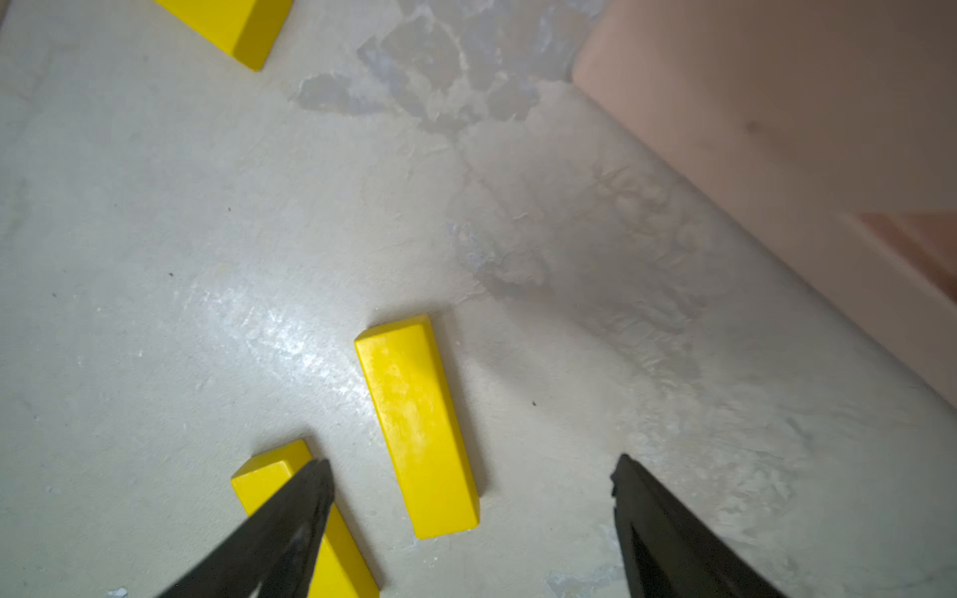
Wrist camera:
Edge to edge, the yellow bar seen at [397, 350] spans 3.1 centimeters.
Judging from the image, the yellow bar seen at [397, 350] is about 9.3 centimeters long.
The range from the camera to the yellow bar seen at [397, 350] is 13.5 centimeters.
